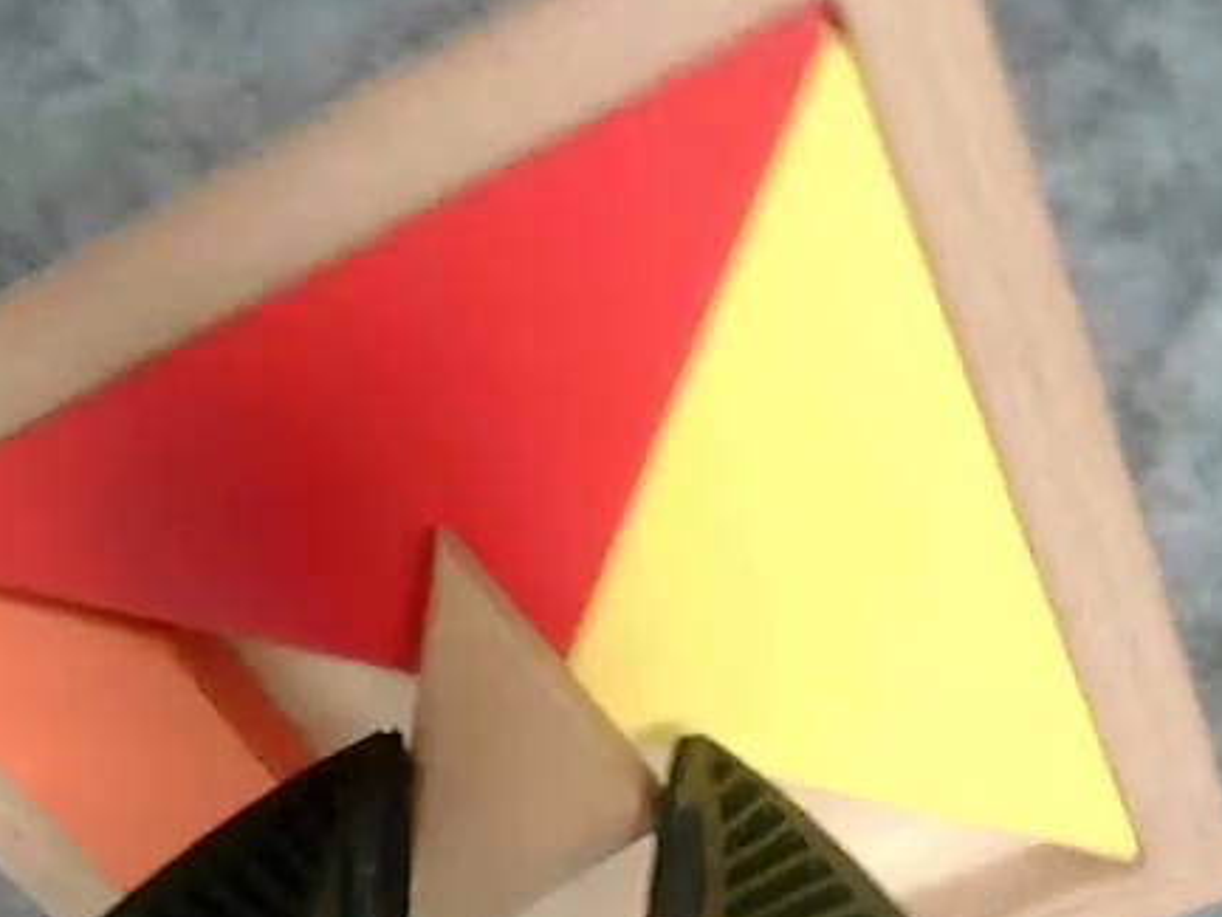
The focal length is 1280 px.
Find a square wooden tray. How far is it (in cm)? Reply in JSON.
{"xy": [1011, 323], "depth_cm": 12.9}
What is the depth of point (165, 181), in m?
0.12
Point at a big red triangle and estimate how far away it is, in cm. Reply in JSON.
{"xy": [407, 379], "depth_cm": 12.5}
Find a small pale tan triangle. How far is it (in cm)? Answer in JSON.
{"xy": [495, 729], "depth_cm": 12.8}
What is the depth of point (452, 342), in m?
0.12
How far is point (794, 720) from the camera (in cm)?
15.9
